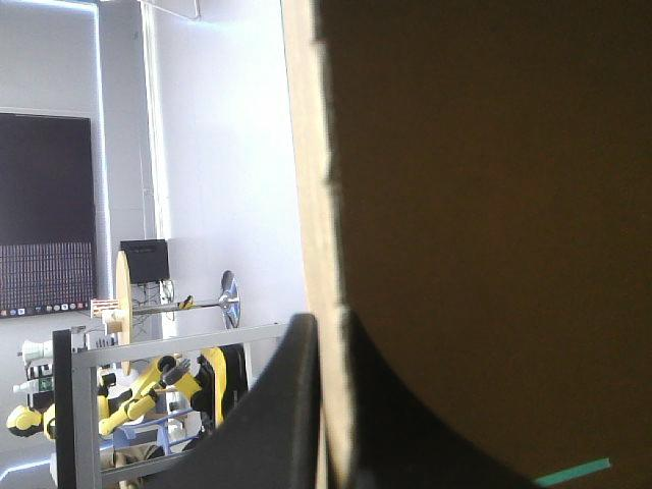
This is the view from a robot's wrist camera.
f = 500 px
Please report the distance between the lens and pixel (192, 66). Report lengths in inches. Roughly 144.6 in.
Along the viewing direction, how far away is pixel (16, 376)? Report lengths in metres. It's about 3.757 m away.
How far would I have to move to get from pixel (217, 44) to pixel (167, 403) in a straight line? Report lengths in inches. About 99.3 in apart.
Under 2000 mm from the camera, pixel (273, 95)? Nope.
